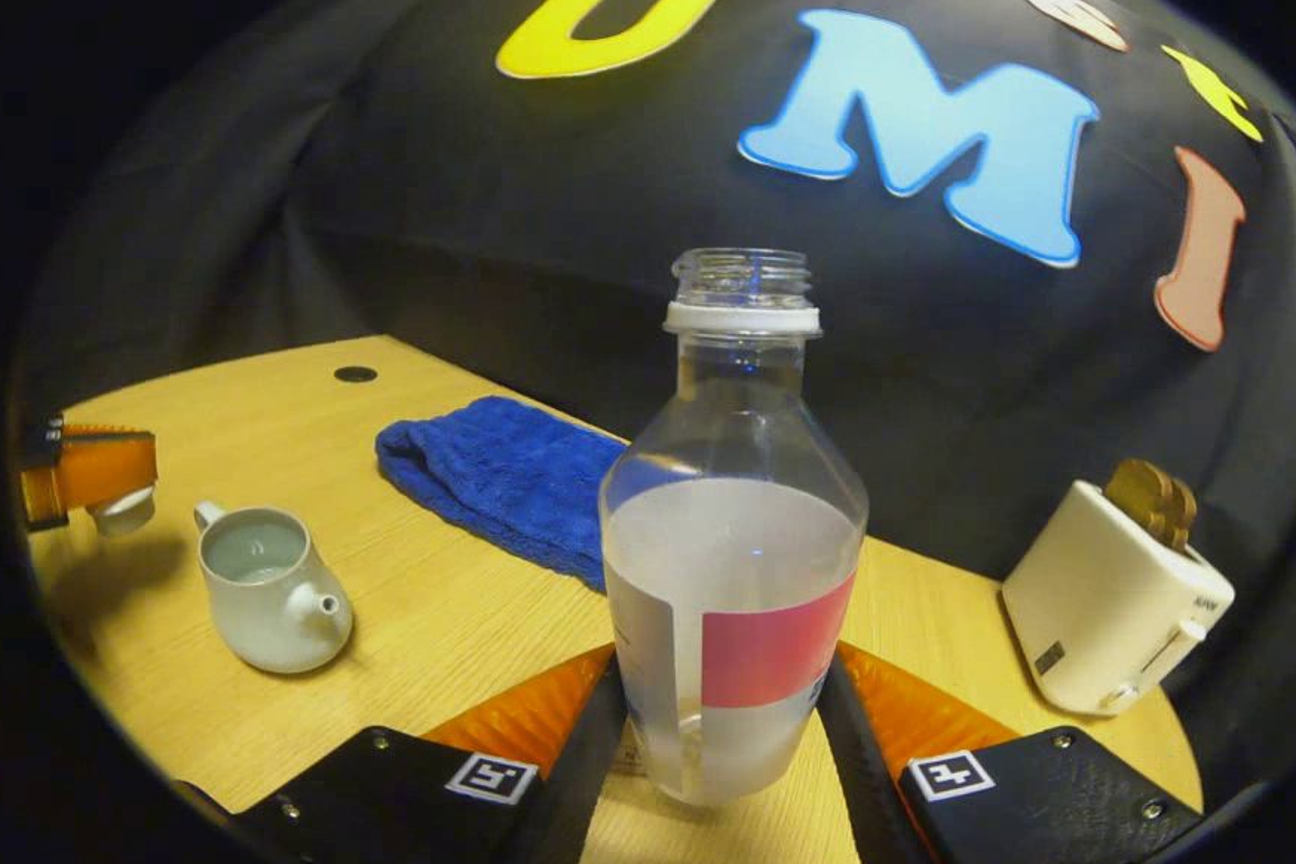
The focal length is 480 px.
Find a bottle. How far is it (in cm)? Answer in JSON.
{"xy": [732, 498], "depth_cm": 7.8}
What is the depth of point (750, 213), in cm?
42.1
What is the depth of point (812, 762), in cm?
19.3
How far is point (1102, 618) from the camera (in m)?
0.233
